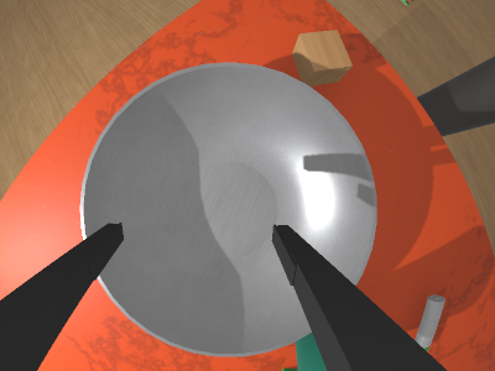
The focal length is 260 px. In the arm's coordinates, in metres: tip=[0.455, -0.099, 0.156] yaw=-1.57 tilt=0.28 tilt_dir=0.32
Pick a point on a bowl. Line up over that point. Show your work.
Bowl: at (223, 202)
Going straight down, the gripper lands at: (213, 214)
Error right in the picture ~ 0.008 m
Error up in the picture ~ 0.010 m
Picture right, in the arm's axes = (cos(yaw), sin(yaw)) = (cos(-1.57), sin(-1.57)) = (0.001, -1.000)
Picture up, in the arm's axes = (-sin(yaw), cos(yaw)) = (1.000, 0.001)
Move = error right * picture right + error up * picture up = 0.008 * (0.001, -1.000) + 0.010 * (1.000, 0.001) = (0.010, -0.008) m
Target = tip + move = (0.455, -0.099) + (0.010, -0.008) = (0.465, -0.107) m
Length of the move = sqrt(0.010**2 + (-0.008)**2) = 0.013 m
Already lined up (within 0.02 m)? 0.013 < 0.02, so yes
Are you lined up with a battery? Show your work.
Battery: at (430, 320)
Going straight down, the gripper lands at: (213, 214)
Error right in the picture ~ 0.220 m
Error up in the picture ~ -0.118 m
Picture right, in the arm's axes = (cos(yaw), sin(yaw)) = (cos(-1.57), sin(-1.57)) = (0.001, -1.000)
Picture up, in the arm's axes = (-sin(yaw), cos(yaw)) = (1.000, 0.001)
Move = error right * picture right + error up * picture up = 0.220 * (0.001, -1.000) + (-0.118) * (1.000, 0.001) = (-0.118, -0.220) m
Target = tip + move = (0.455, -0.099) + (-0.118, -0.220) = (0.337, -0.319) m
Length of the move = sqrt((-0.118)**2 + (-0.220)**2) = 0.250 m
Lined up (within 0.02 m)? 0.250 >= 0.02, so no
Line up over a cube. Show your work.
Cube: at (321, 57)
Going straight down, the gripper lands at: (213, 214)
Error right in the picture ~ 0.085 m
Error up in the picture ~ 0.119 m
Picture right, in the arm's axes = (cos(yaw), sin(yaw)) = (cos(-1.57), sin(-1.57)) = (0.001, -1.000)
Picture up, in the arm's axes = (-sin(yaw), cos(yaw)) = (1.000, 0.001)
Move = error right * picture right + error up * picture up = 0.085 * (0.001, -1.000) + 0.119 * (1.000, 0.001) = (0.119, -0.085) m
Target = tip + move = (0.455, -0.099) + (0.119, -0.085) = (0.574, -0.184) m
Length of the move = sqrt(0.119**2 + (-0.085)**2) = 0.146 m
Already lined up (within 0.02 m)? 0.146 >= 0.02, so no
